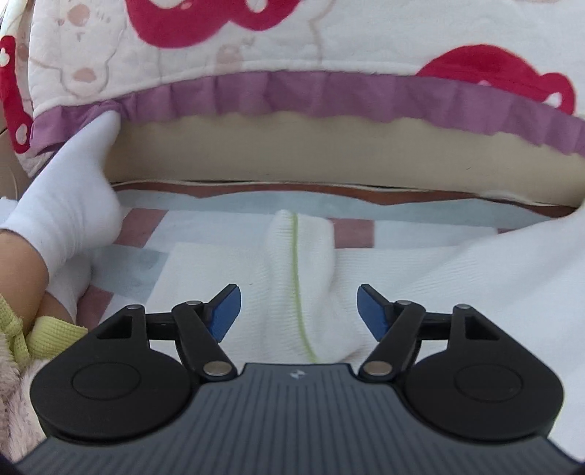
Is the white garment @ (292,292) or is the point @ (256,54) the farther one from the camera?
the point @ (256,54)

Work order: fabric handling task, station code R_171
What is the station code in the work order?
The station code is R_171.

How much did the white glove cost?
Can't tell from the photo.

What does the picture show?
A black gripper is held over pale cloth on a checked surface, with a white-gloved hand at the left.

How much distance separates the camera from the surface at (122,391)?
4.5cm

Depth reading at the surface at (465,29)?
15.2cm

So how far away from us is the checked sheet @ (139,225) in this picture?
30.1cm

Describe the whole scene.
A black two-fingered gripper reaches over pale fabric with a light green stripe, lying on a checked cloth. Behind it hangs a white cloth with red shapes and a purple band. At the left, part of an arm in a white glove is visible.

